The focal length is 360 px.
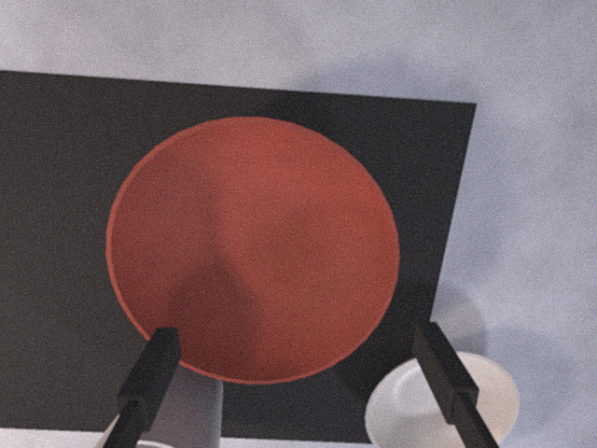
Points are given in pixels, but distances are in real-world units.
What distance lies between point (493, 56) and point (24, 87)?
308mm

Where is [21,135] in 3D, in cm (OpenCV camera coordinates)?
(-19.0, -6.1, 24.8)

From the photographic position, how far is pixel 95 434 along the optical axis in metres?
0.338

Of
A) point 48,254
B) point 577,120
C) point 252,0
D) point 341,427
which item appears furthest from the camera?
point 341,427

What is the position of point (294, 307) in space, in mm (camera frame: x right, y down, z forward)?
(-3, 66, 283)

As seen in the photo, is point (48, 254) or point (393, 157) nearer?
point (393, 157)

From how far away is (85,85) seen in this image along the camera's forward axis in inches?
9.35

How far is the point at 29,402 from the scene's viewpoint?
0.324 meters

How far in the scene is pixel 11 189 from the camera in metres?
0.260

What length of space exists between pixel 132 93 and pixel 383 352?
0.911 ft

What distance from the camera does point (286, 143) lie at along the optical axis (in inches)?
8.84

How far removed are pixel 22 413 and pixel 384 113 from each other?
0.405 metres

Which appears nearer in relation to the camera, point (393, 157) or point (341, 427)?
point (393, 157)

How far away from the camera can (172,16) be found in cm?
22.5

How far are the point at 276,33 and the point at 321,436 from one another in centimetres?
34.2

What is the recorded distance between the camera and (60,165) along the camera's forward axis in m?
0.255

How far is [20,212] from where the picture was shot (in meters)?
0.266
